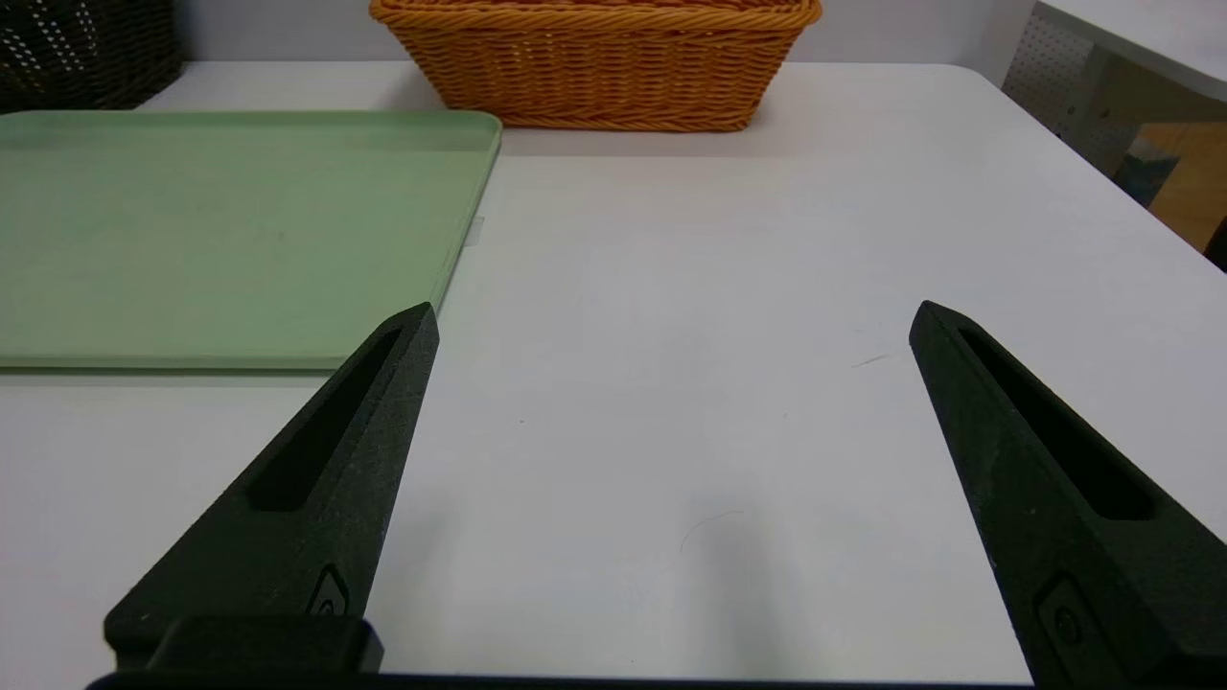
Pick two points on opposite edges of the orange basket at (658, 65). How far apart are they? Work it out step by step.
Physical size ≈ 24.1 cm
Opposite edges: (418, 65), (779, 65)
Size in pixels = 779 − 418 = 361 px
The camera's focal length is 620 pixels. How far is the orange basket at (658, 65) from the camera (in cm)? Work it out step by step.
Depth = focal length × physical size / size in pixels = 620 × 24.1 / 361 = 41.4 cm
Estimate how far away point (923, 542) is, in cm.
20.5
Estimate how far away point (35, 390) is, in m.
0.256
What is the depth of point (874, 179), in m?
0.392
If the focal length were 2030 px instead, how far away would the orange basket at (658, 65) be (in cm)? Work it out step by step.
Depth = focal length × physical size / size in pixels = 2030 × 24.1 / 361 = 135.5 cm
